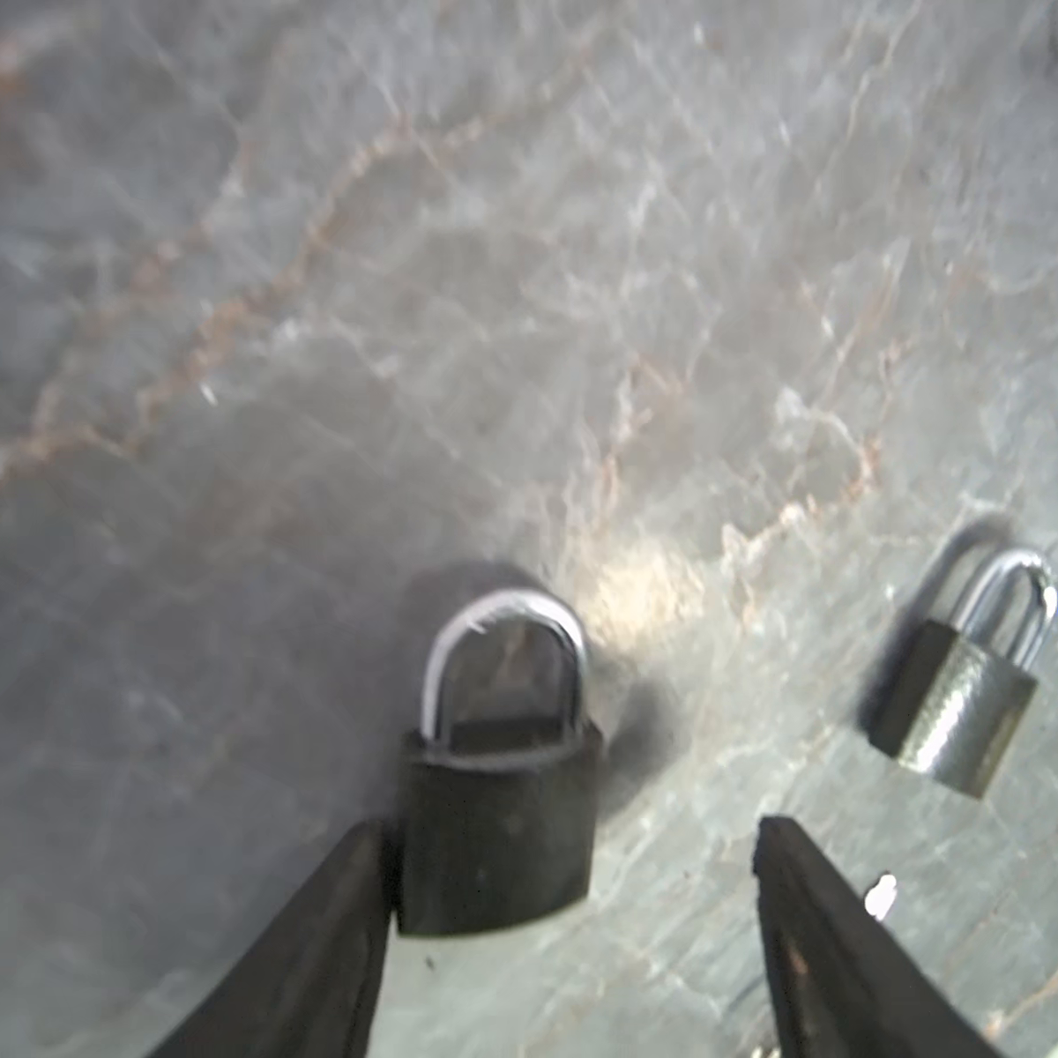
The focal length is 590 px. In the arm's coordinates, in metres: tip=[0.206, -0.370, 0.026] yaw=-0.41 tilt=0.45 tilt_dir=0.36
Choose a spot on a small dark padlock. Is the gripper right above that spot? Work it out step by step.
Small dark padlock: pixel (496, 780)
Spot straight below the gripper: (558, 865)
Gap right in the image ≈ -0.010 m
Gap up in the image ≈ 0.016 m
Image right, in the arm's axes = (cos(yaw), sin(yaw)) = (cos(-0.41), sin(-0.41)) = (0.917, -0.399)
Image up, in the arm's axes = (-sin(yaw), cos(yaw)) = (0.399, 0.917)
Move = gap right × image right + gap up × image up = -0.010 × (0.917, -0.399) + 0.016 × (0.399, 0.917) = (-0.003, 0.019) m
New position = tip + move = (0.206, -0.370) + (-0.003, 0.019) = (0.203, -0.351) m
Distance to move = √((-0.003)² + 0.019²) = 0.019 m
Lined up (within 0.02 m)? 0.019 < 0.02, so yes
